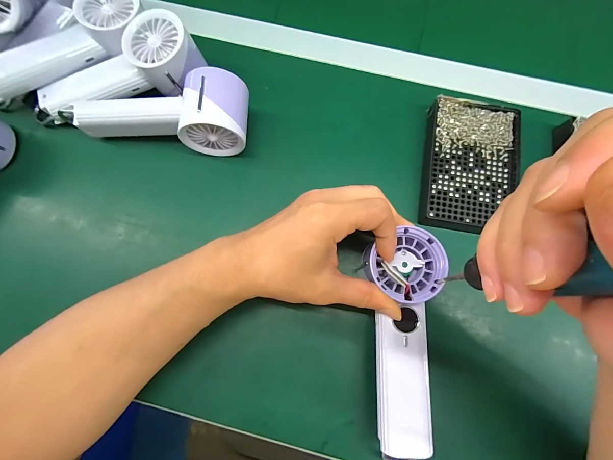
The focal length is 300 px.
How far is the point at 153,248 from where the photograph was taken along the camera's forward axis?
0.305 m

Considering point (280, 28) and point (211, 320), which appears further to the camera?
point (280, 28)

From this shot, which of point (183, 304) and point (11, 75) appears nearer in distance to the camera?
point (183, 304)

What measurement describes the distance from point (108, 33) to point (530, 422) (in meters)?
0.553

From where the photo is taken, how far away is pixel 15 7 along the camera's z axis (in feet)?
0.920

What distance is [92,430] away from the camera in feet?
0.754

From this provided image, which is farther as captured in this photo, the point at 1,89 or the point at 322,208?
the point at 1,89

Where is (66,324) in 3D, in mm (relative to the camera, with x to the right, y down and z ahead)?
(-177, 70, 220)

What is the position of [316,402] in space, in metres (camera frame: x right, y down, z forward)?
(0.010, 0.157, 0.273)

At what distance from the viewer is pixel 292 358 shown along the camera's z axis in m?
0.282

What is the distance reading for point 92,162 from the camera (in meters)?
0.327

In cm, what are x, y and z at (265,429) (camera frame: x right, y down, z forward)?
(-3.6, 17.8, 26.7)

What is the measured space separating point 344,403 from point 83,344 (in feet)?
0.708

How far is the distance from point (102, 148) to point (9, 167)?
107 millimetres

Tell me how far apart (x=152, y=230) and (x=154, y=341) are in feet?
0.420

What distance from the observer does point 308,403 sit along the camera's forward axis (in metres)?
0.273

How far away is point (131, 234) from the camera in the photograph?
0.996 ft

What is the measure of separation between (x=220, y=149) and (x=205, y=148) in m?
0.015

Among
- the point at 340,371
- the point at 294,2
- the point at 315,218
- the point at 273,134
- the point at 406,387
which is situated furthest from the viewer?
the point at 294,2

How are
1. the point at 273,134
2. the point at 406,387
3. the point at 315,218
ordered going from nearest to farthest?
the point at 315,218
the point at 406,387
the point at 273,134

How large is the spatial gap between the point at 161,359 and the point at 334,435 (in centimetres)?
16.3

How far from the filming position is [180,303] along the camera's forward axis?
21.5 cm

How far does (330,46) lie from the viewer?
34.8 cm
